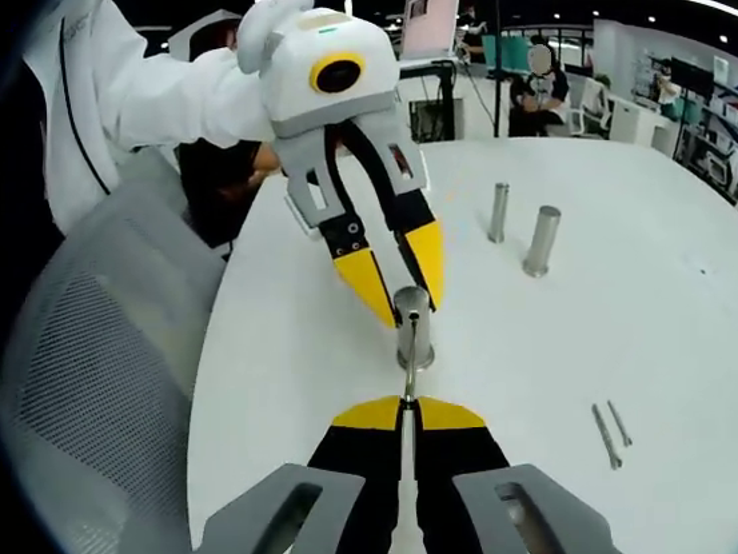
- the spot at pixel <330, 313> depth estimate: 23.9 centimeters.
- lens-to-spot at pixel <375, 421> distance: 8.6 centimeters.
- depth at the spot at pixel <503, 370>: 17.3 centimeters.
